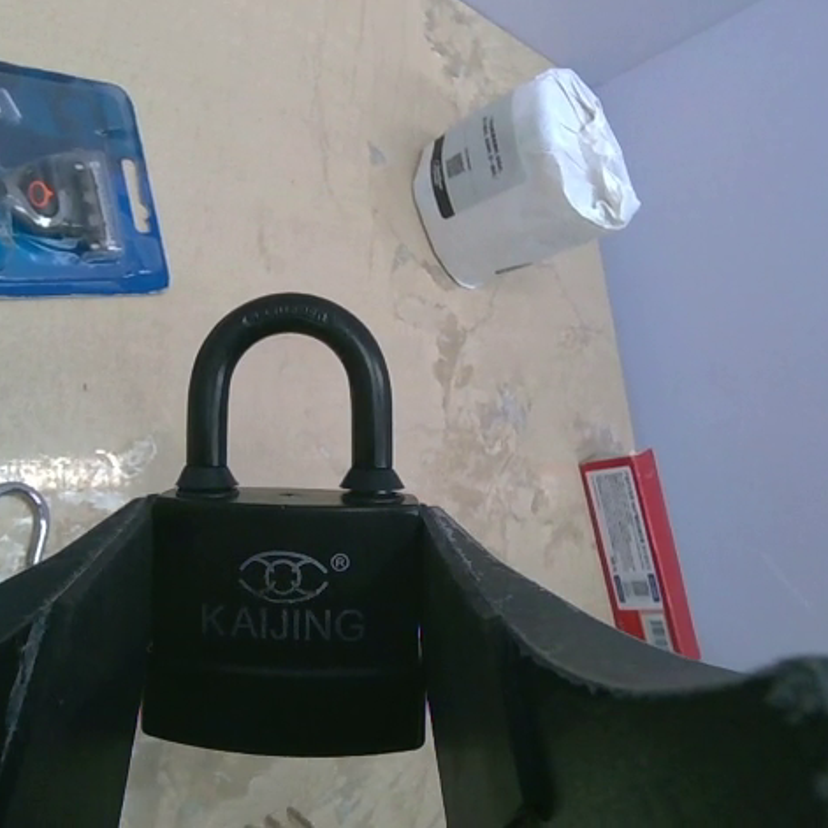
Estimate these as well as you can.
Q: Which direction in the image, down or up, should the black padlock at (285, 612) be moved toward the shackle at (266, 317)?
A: Up.
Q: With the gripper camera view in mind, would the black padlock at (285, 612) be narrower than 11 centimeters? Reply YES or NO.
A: YES.
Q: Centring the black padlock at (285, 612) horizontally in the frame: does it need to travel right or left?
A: Right.
